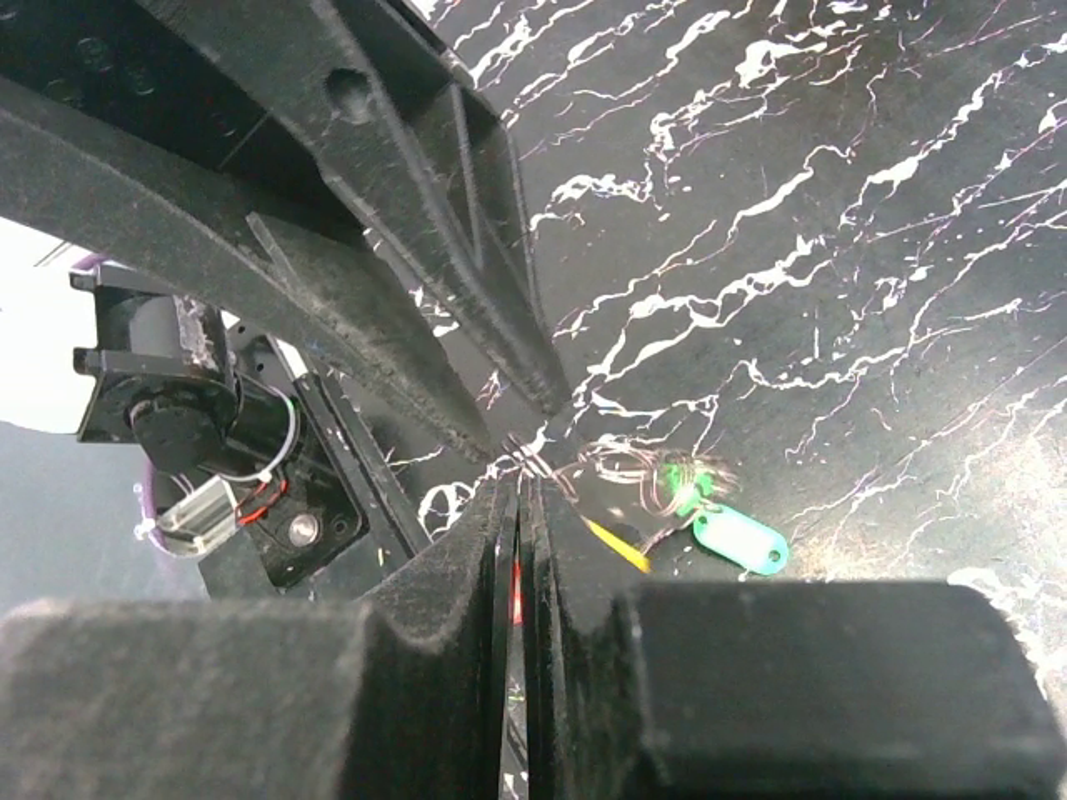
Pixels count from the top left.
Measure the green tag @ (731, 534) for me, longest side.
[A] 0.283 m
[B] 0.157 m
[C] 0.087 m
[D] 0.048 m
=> D
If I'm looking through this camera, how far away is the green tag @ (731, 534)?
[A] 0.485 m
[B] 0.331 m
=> B
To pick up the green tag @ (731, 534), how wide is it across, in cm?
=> 2.2 cm
